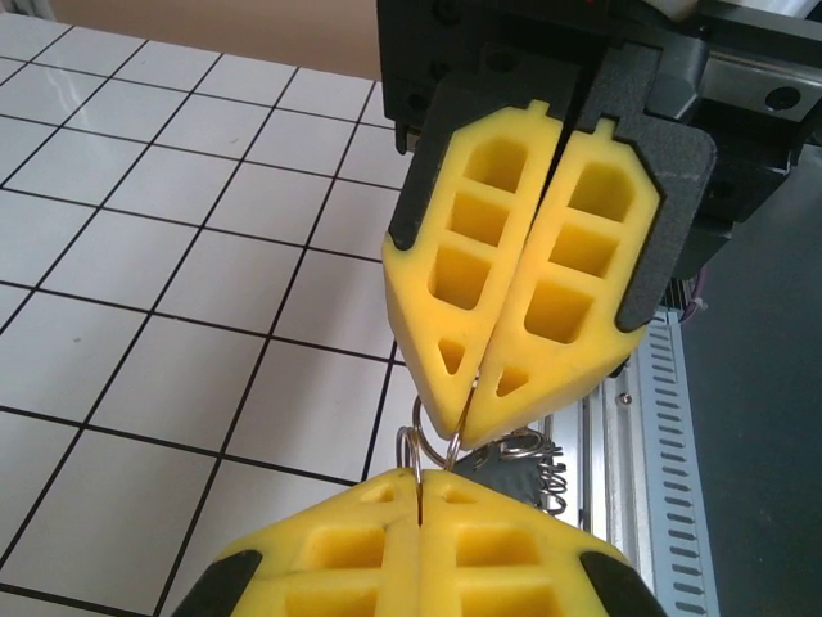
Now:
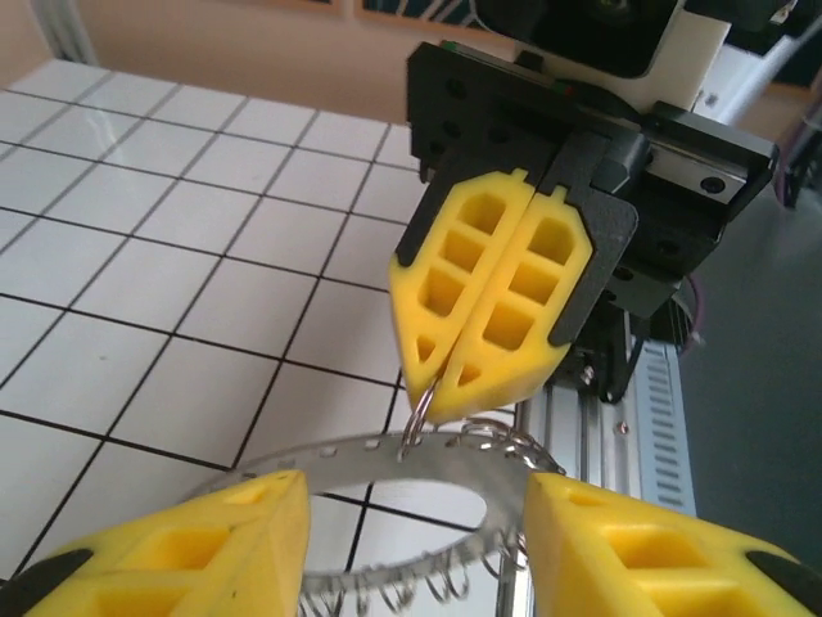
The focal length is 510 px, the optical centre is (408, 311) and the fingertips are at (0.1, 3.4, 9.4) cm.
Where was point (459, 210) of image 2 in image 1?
[465, 164]
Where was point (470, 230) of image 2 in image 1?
[484, 189]
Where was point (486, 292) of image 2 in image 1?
[520, 269]
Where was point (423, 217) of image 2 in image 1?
[420, 179]
